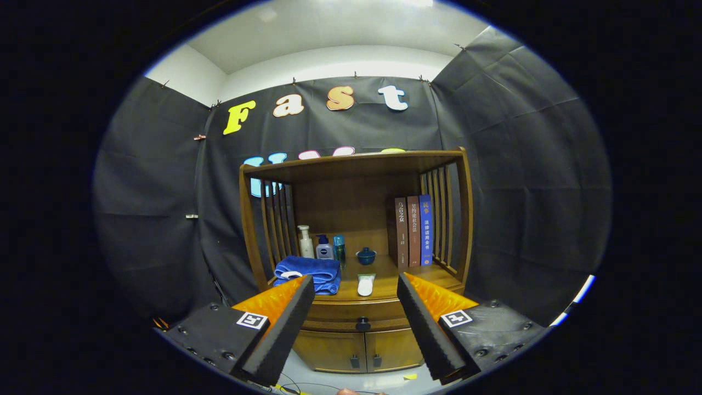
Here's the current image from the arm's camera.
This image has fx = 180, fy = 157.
(1) The spot at pixel (312, 117) is how far from the camera?
A) 1561 mm B) 3398 mm C) 2303 mm D) 1058 mm
Solution: D
(2) The spot at pixel (341, 120) is how far from the camera?
A) 1065 mm B) 724 mm
Solution: A
(3) The spot at pixel (264, 157) is how far from the camera?
A) 1783 mm B) 1031 mm C) 3084 mm
Solution: B
